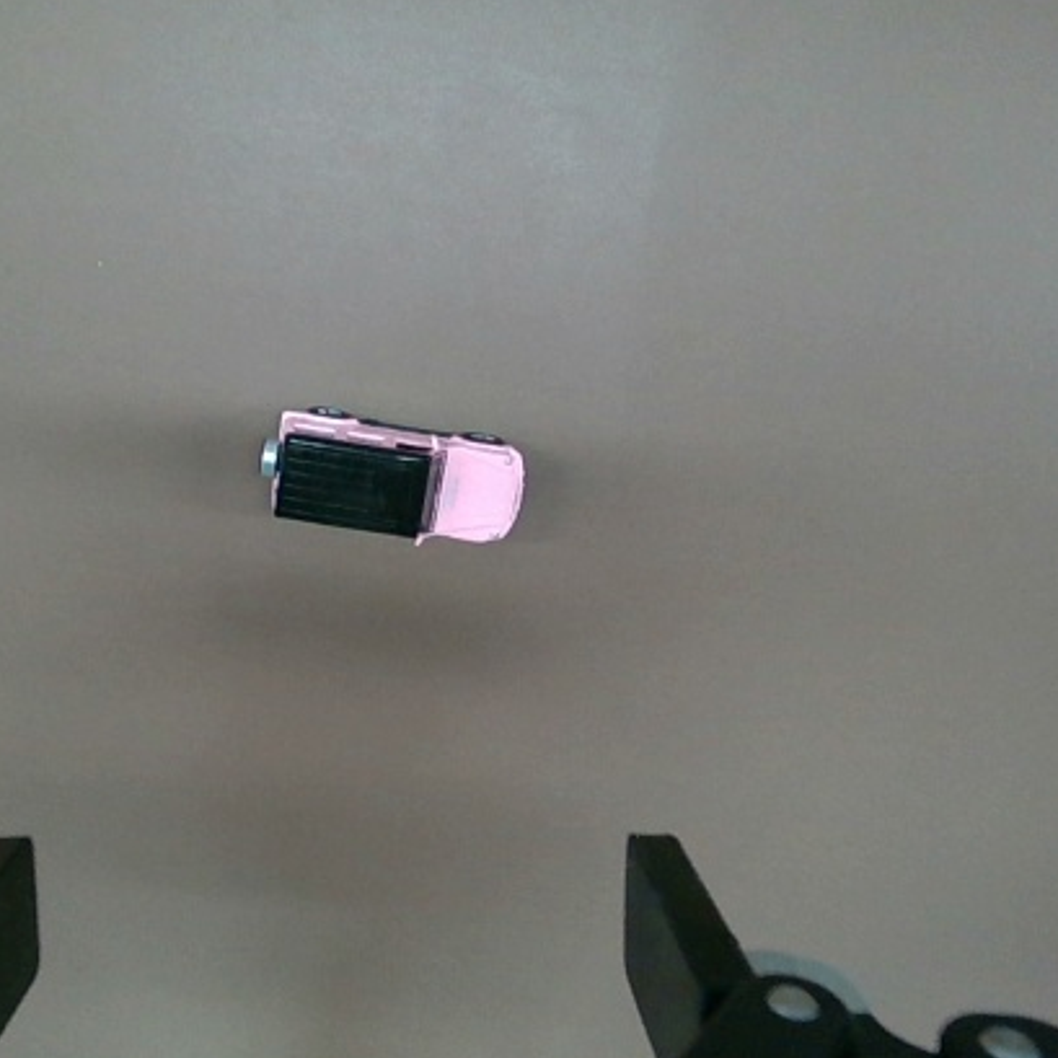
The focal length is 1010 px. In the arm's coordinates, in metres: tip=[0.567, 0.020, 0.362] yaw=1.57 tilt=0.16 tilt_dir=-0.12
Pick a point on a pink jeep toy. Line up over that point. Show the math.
Pink jeep toy: pixel (350, 472)
Where the gripper would land: (386, 439)
Offset right in the picture ≈ -0.017 m
Offset up in the picture ≈ -0.014 m
Picture right, in the arm's axes = (cos(yaw), sin(yaw)) = (cos(1.57), sin(1.57)) = (0.001, 1.000)
Picture up, in the arm's axes = (-sin(yaw), cos(yaw)) = (-1.000, 0.001)
Move = offset right × picture right + offset up × picture up = -0.017 × (0.001, 1.000) + (-0.014) × (-1.000, 0.001) = (0.014, -0.017) m
Target = tip + move = (0.567, 0.020) + (0.014, -0.017) = (0.581, 0.003) m
Distance to move = √(0.014² + (-0.017)²) = 0.022 m
Lined up before the move (within 0.02 m)? 0.022 ≥ 0.02, so no
